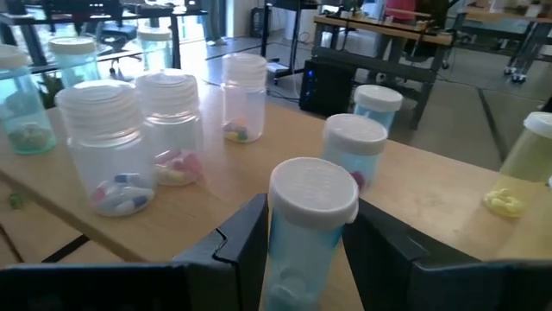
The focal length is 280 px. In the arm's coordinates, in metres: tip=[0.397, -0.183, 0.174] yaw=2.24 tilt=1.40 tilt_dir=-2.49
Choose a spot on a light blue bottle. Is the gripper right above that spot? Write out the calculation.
Light blue bottle: at (311, 226)
Where the gripper would land: (308, 203)
Offset right in the image ~ -0.003 m
Offset up in the image ~ -0.028 m
Image right, in the arm's axes = (cos(yaw), sin(yaw)) = (cos(2.24), sin(2.24)) = (-0.620, 0.784)
Image up, in the arm's axes = (-sin(yaw), cos(yaw)) = (-0.784, -0.620)
Move = offset right * image right + offset up * image up = -0.003 * (-0.620, 0.784) + (-0.028) * (-0.784, -0.620) = (0.024, 0.015) m
Goal = tip + move = (0.397, -0.183) + (0.024, 0.015) = (0.421, -0.168) m
Length of the move = sqrt(0.024**2 + 0.015**2) = 0.028 m
Lined up (within 0.02 m)? 0.028 >= 0.02, so no
